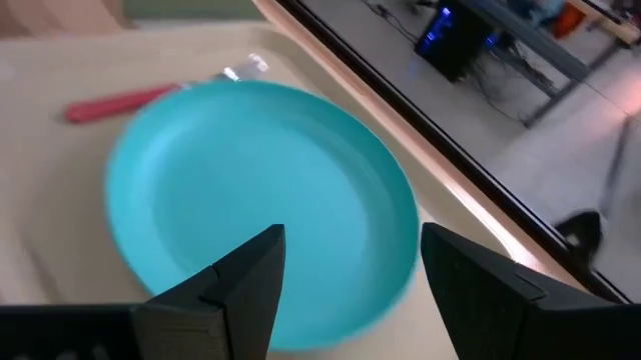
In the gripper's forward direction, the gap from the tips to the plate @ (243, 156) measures 19 cm.
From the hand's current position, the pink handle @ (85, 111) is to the left.
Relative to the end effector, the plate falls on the left.
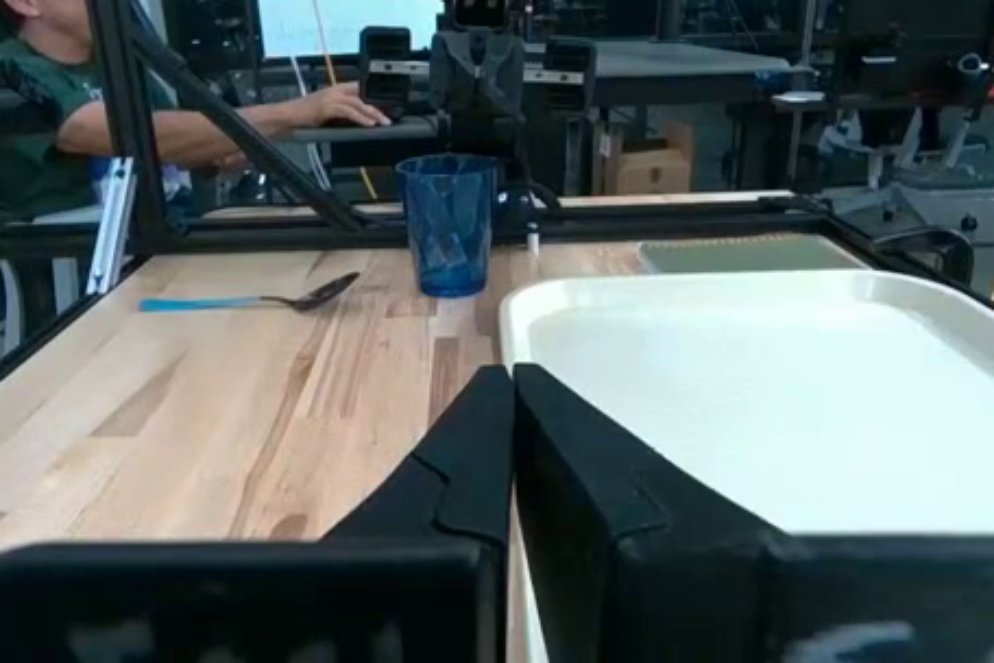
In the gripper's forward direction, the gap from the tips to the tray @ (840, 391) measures 30 cm.
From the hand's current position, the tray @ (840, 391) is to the right.
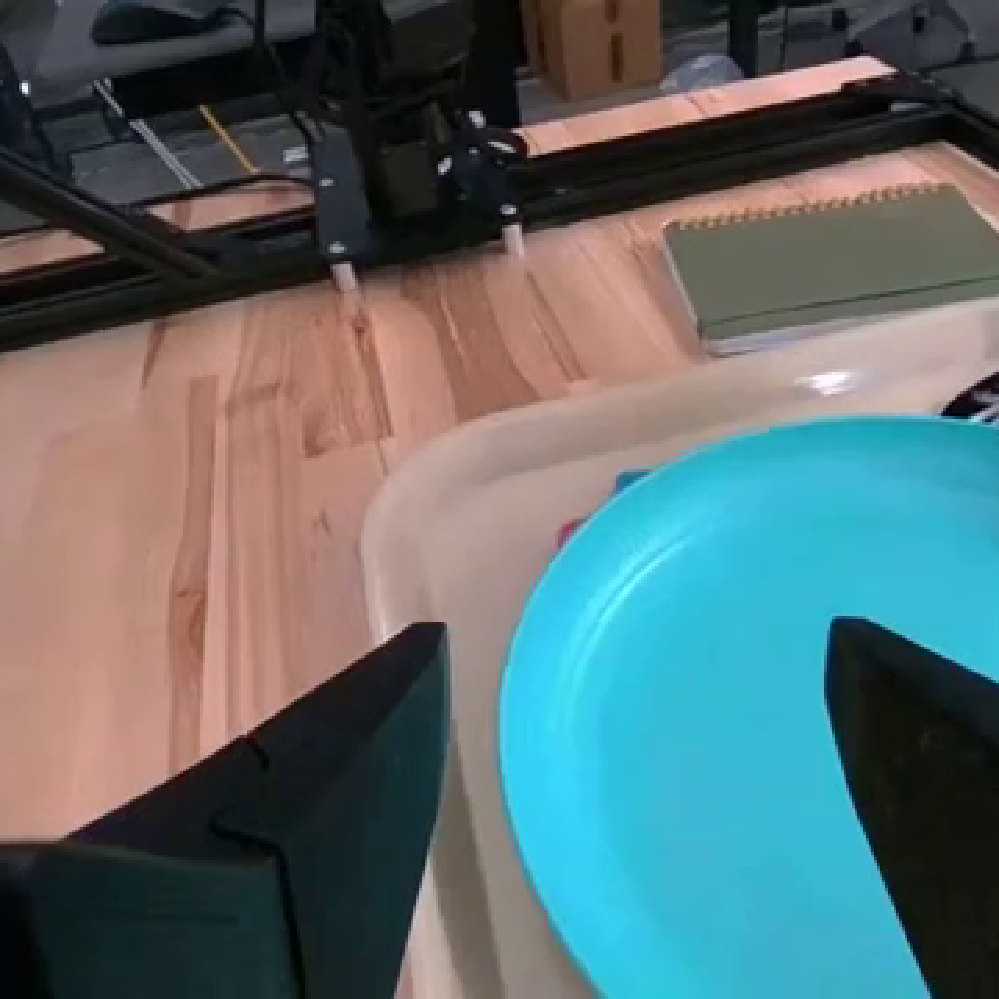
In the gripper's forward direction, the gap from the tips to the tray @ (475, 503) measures 26 cm.
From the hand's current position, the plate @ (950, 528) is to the right.
